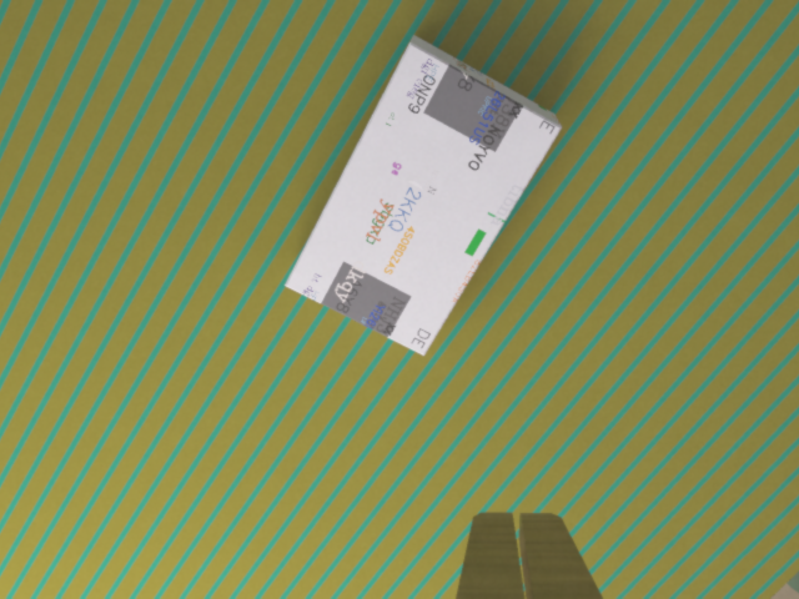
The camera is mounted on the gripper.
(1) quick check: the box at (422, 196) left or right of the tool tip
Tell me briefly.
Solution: Confirmed: left.
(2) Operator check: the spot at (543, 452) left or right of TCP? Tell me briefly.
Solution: For the spot at (543, 452), it's right.
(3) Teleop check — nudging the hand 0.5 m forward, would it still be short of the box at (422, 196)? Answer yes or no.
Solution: no
